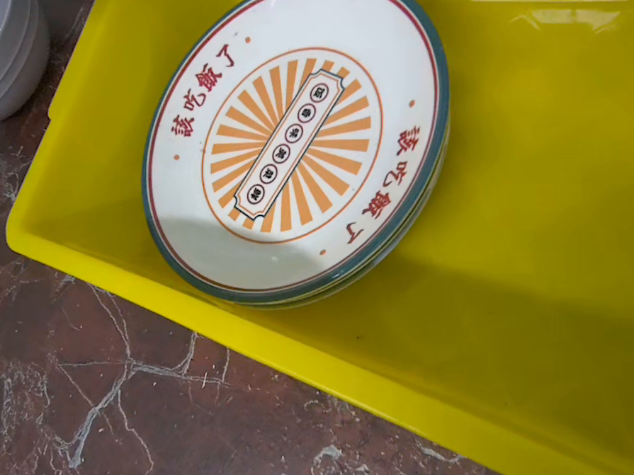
> Estimate the distance between the camera and the orange sunburst plate at (x=297, y=139).
~11.8 inches
> How far does the camera sit from the spot at pixel (x=139, y=86)?
~13.0 inches
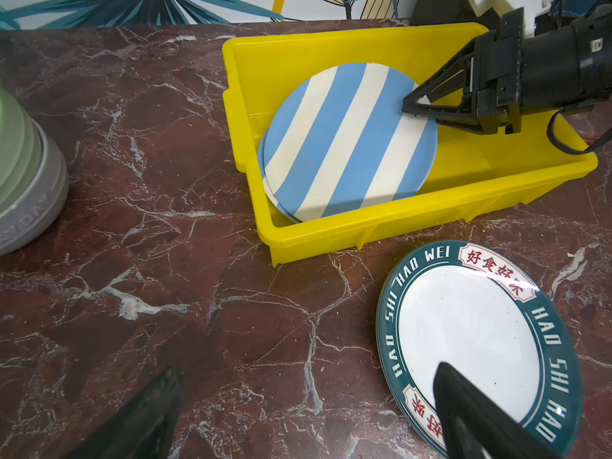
> Estimate the distance between the camera and the lilac bowl at (x=20, y=222).
~9.3 inches
> How far does the camera sit from the tilted striped plate at (x=347, y=139)?
~11.9 inches
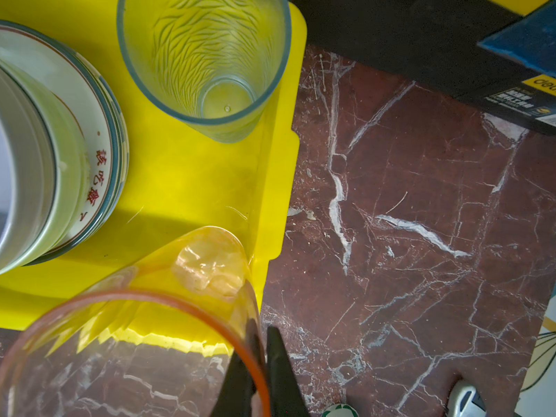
> Estimate the distance between the camera and the spot at pixel (x=408, y=331).
~12.4 inches
> How far does the camera sit from the spot at pixel (x=311, y=366)?
~11.9 inches
